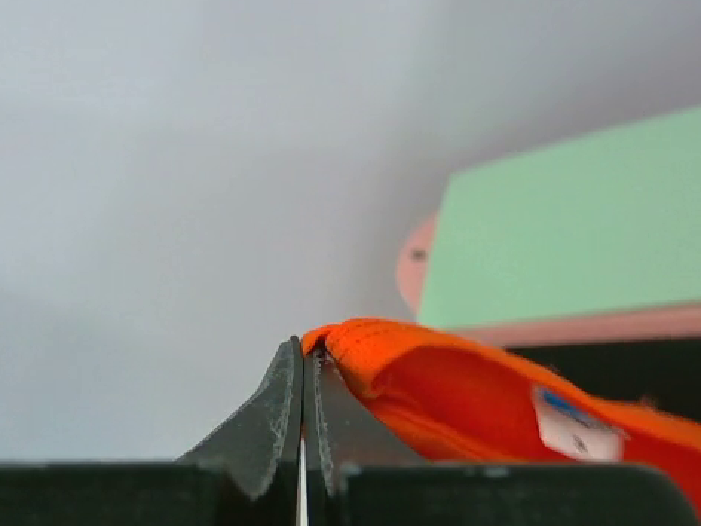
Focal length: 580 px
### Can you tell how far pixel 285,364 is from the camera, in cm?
12.4cm

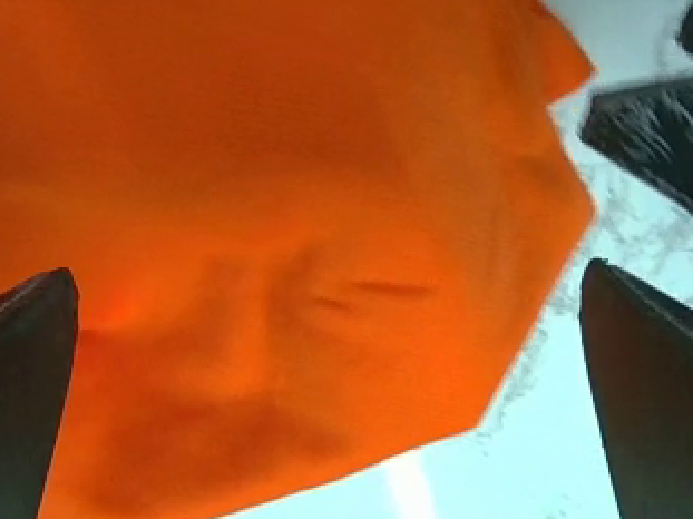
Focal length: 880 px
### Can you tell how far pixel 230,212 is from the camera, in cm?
18.9cm

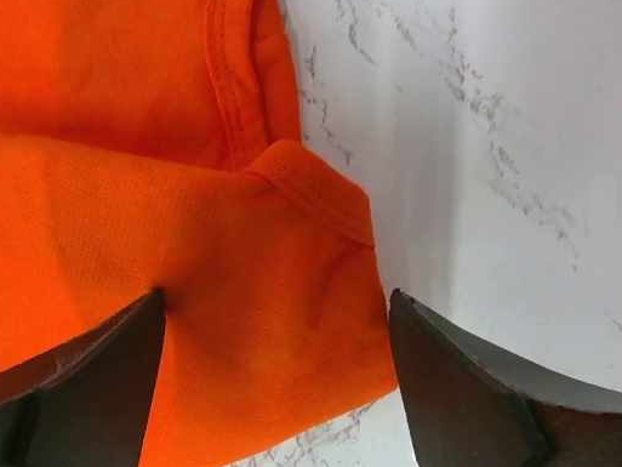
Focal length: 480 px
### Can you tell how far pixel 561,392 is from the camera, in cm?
7.6cm

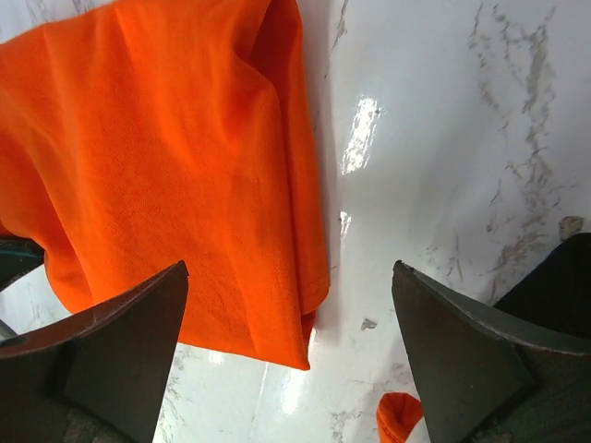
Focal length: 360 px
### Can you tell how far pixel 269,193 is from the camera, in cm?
16.7cm

